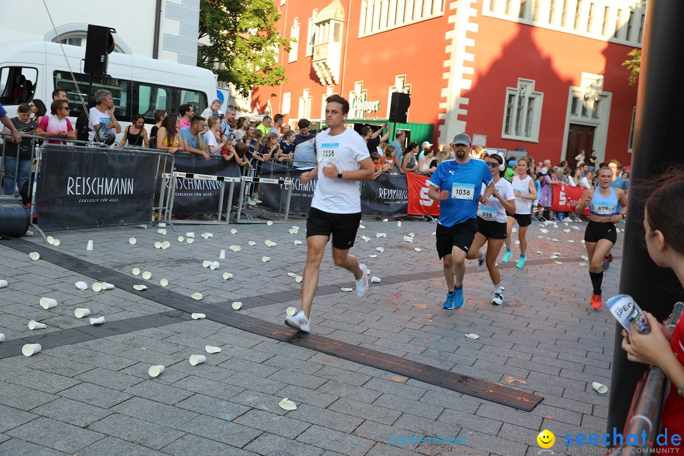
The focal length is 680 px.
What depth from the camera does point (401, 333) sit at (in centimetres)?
625

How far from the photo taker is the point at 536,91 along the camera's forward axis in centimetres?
3025

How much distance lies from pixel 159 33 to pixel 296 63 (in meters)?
25.9

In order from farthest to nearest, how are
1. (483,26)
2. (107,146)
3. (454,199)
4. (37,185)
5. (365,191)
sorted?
1. (483,26)
2. (365,191)
3. (107,146)
4. (37,185)
5. (454,199)

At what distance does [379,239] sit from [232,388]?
8654 mm

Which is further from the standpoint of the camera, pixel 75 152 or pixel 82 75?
pixel 82 75

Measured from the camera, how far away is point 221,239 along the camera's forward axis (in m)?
10.7

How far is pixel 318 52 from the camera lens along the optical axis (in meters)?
39.3

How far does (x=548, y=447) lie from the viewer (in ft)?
12.7

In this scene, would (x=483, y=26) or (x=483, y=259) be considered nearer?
(x=483, y=259)

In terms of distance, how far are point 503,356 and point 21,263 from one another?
5143mm

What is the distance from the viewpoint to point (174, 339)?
536 cm

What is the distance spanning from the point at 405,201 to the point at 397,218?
48cm

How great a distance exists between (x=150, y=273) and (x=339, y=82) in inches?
1257

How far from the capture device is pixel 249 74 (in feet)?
115

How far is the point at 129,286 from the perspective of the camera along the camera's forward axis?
22.7 ft

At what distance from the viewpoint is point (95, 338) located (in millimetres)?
5184

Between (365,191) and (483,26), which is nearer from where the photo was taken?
(365,191)

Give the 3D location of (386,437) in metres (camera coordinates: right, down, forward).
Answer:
(0.25, 1.19, 3.84)

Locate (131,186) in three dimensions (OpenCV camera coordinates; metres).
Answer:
(-3.24, -0.64, 10.40)

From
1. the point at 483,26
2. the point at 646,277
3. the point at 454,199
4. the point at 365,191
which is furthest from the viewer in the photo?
the point at 483,26

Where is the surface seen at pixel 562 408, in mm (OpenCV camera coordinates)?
(1513, 1240, 4637)

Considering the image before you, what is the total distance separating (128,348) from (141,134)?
7.96 metres
